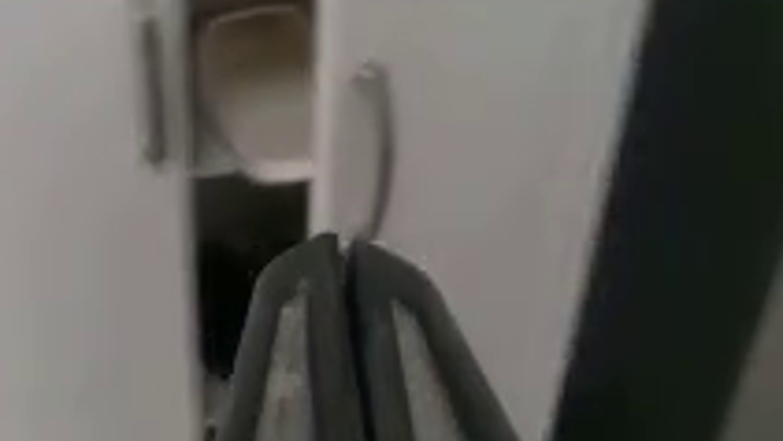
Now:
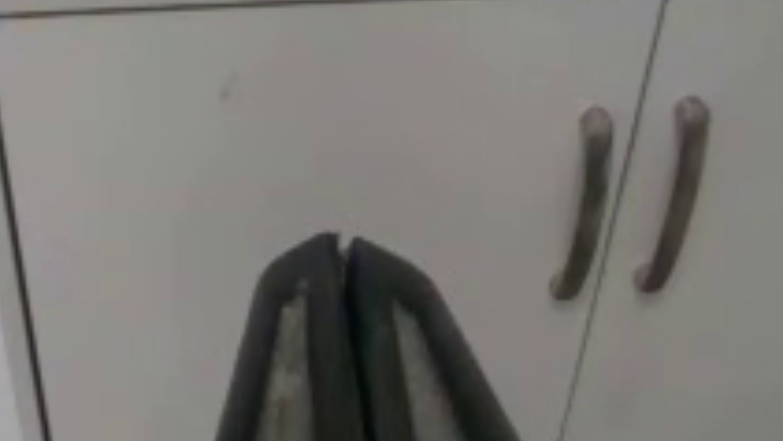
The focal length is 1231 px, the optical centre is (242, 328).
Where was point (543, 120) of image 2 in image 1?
[107, 7]
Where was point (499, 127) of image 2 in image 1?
[69, 17]
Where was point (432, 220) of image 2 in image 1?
[32, 108]
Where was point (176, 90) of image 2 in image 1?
out of view
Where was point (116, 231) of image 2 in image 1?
out of view
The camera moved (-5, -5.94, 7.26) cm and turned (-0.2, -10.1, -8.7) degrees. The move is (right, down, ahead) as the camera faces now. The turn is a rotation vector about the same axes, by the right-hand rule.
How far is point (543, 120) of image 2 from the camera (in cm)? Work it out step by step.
Same point in image 1: (107, 7)
Lens distortion: small
With the camera's turn undone = (107, 7) rotated by (0.2, 10.1, 8.7) degrees = (374, 2)
Shift in x = 374 − 543 = -169 px
Pixels from centre = 374 − 242 = 132 px
Depth = (focal length × move right − pixels from centre × move ahead) ÷ shift = (1231 × (-5) − 132 × 7.26) ÷ (-169) = (-6155 − 958.32) ÷ (-169) = -7113.32 ÷ (-169) = 42.1 cm
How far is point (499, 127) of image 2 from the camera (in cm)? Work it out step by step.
Same point in image 1: (69, 17)
Lens distortion: small
With the camera's turn undone = (69, 17) rotated by (0.2, 10.1, 8.7) degrees = (335, 8)
Shift in x = 335 − 499 = -164 px
Pixels from centre = 335 − 242 = 93 px
Depth = (focal length × move right − pixels from centre × move ahead) ÷ shift = (1231 × (-5) − 93 × 7.26) ÷ (-164) = (-6155 − 675.18) ÷ (-164) = -6830.18 ÷ (-164) = 41.6 cm
